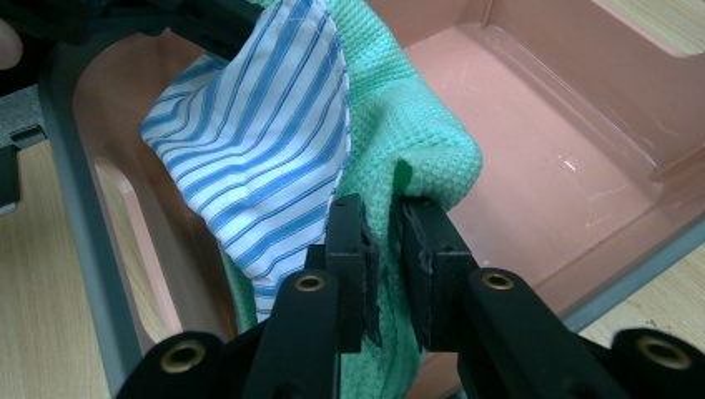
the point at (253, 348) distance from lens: 0.065m
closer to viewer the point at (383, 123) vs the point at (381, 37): the point at (383, 123)
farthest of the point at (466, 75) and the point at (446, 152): the point at (466, 75)
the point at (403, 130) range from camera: 0.100m
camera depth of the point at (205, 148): 0.137m
